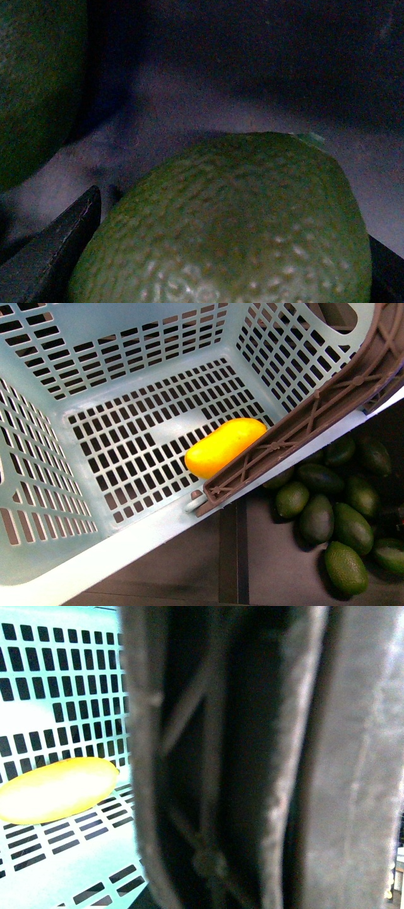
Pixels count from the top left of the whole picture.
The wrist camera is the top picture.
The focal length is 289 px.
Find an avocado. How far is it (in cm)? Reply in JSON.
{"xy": [245, 203], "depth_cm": 5.6}
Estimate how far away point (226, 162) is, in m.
0.061
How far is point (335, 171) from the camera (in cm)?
6.8
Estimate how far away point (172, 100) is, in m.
0.111
